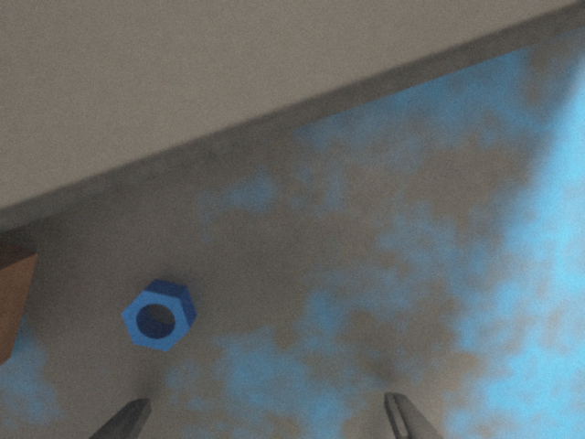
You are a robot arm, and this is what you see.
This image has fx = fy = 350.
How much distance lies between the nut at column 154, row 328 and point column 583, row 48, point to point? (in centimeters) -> 13.7
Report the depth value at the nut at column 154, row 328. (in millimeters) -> 100
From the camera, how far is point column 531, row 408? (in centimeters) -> 11.3
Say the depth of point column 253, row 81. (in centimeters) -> 3.5
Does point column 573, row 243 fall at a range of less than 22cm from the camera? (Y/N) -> Y
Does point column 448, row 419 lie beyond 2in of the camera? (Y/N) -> Y
